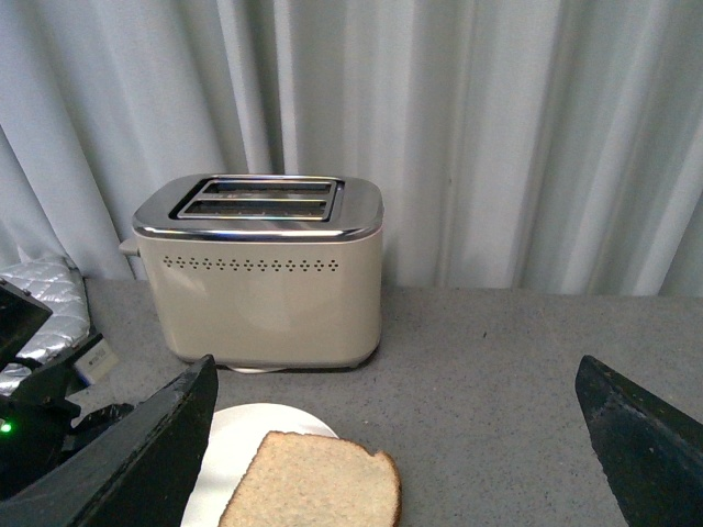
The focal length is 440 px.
Operator: distance gripper fingertips→the bread near (305, 480)?
Robot: Roughly 30.3 cm.
Operator: How far is the white plate near (240, 427) from the tool's pointing line, up or down, in the wrist camera image?
Robot: 27.9 cm down.
Operator: Still short of the toaster near (261, 264) after the jaws advance 36 cm straight ahead? (yes/no)
Robot: No.
Operator: how far forward along the gripper's pointing direction is the white plate near (240, 427) relative to the finger tips
Robot: Roughly 21.5 cm.
Operator: How far must the arm move sideways so the gripper is aligned with the white plate near (240, 427)?
Robot: 11.8 cm left.
